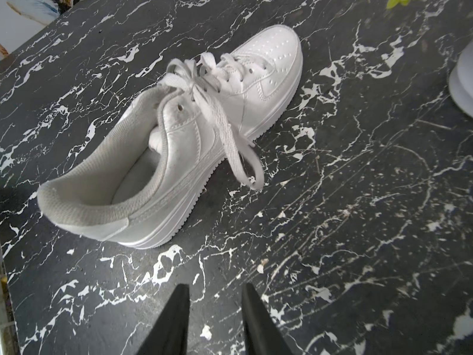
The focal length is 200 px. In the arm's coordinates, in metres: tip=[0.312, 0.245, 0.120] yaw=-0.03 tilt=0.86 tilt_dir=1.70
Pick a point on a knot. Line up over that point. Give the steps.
Knot: pixel (192, 82)
Spot straight below the gripper: (236, 280)
Offset right in the image ≈ -0.019 m
Offset up in the image ≈ 0.127 m
Image right, in the arm's axes = (cos(yaw), sin(yaw)) = (cos(-0.03), sin(-0.03)) = (1.000, -0.030)
Image up, in the arm's axes = (-sin(yaw), cos(yaw)) = (0.030, 1.000)
Move = offset right × image right + offset up × image up = -0.019 × (1.000, -0.030) + 0.127 × (0.030, 1.000) = (-0.015, 0.128) m
Goal = tip + move = (0.312, 0.245) + (-0.015, 0.128) = (0.297, 0.373) m
Length of the move = √((-0.015)² + 0.128²) = 0.129 m
Lined up before moving (within 0.02 m)? 0.129 ≥ 0.02, so no
